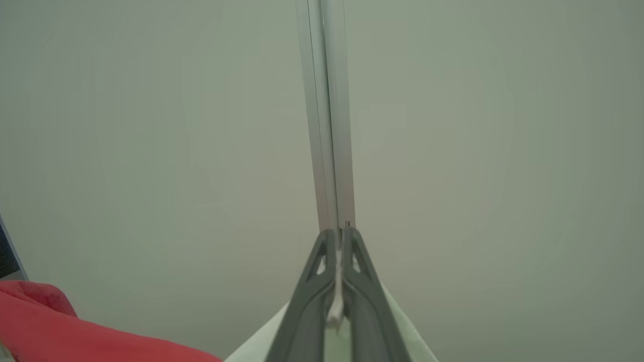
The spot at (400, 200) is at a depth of 0.45m.
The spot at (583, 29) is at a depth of 0.34m.
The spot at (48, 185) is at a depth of 0.74m.
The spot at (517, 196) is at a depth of 0.39m.
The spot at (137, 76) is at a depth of 0.59m.
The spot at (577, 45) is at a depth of 0.35m.
